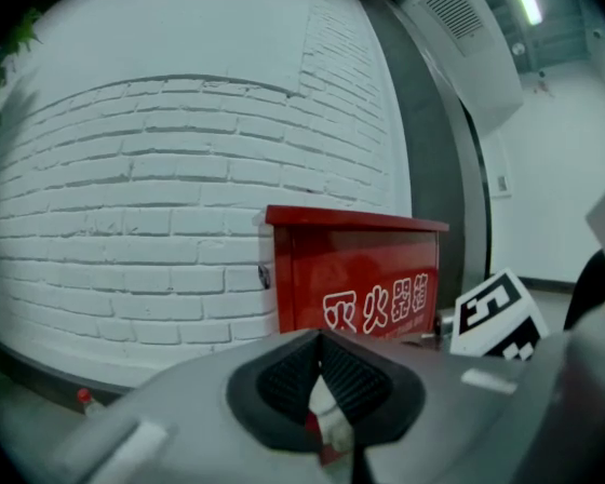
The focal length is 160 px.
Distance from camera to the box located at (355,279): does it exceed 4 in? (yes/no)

Yes

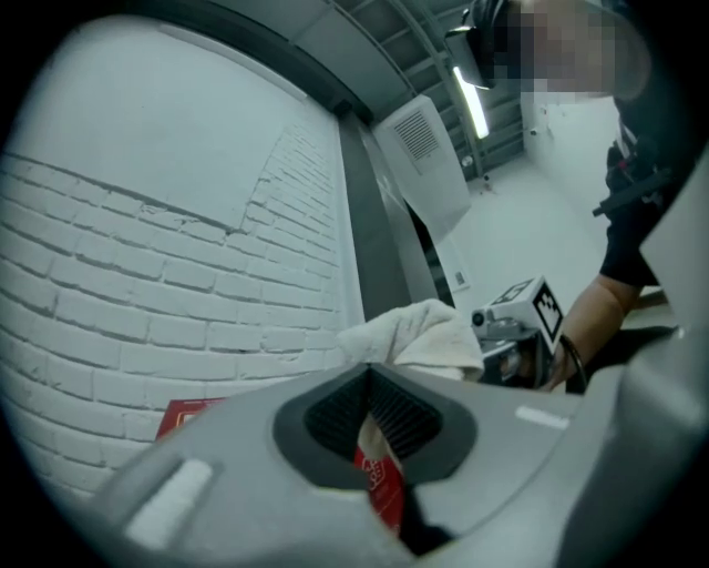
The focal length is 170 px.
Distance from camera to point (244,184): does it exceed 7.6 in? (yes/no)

Yes

